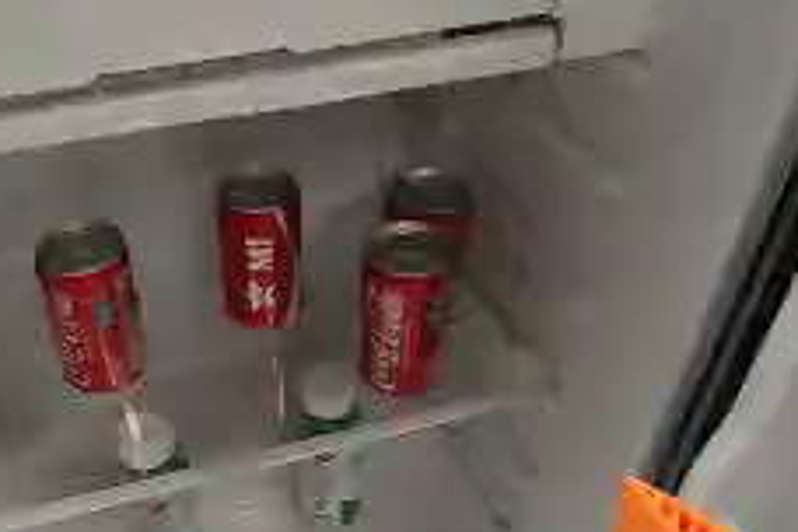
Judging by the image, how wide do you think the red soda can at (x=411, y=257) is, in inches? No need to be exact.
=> about 2 in
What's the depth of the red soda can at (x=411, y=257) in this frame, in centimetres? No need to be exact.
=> about 50 cm
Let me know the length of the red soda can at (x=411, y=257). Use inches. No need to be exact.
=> about 5 in
